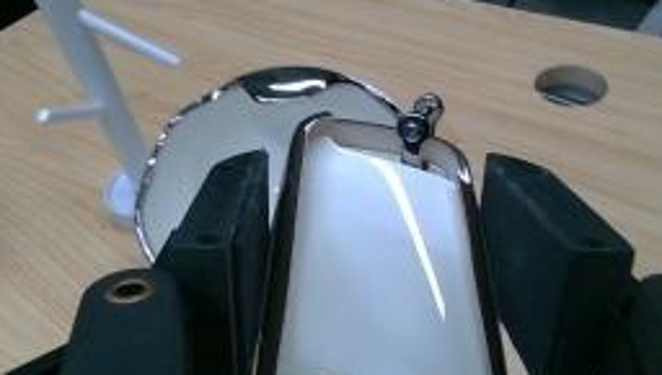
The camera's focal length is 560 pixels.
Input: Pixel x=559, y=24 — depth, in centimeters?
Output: 45.5 cm
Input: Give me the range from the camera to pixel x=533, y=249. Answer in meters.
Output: 0.082 m
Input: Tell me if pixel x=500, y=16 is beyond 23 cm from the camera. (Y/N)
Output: Y
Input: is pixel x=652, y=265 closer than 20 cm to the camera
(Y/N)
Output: N
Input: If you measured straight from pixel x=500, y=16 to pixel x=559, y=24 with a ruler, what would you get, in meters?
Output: 0.049 m
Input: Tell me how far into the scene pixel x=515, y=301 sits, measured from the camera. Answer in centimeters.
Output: 8.8 cm
